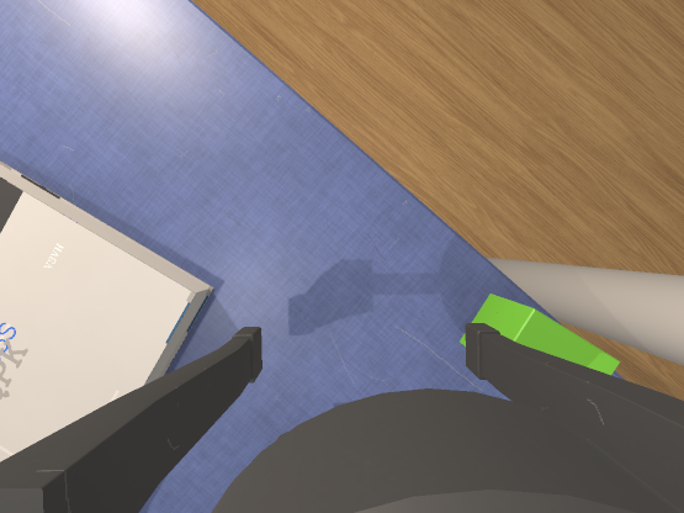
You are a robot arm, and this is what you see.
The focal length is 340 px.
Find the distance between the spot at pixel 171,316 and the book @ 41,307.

The straight-line distance between the spot at pixel 171,316 and the book @ 41,307 is 0.072 metres.

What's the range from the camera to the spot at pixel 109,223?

In this image, the depth of the spot at pixel 109,223 is roughly 0.199 metres.

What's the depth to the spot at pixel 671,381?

The spot at pixel 671,381 has a depth from the camera of 1.082 metres.

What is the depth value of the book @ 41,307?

The estimated depth of the book @ 41,307 from the camera is 0.177 metres.

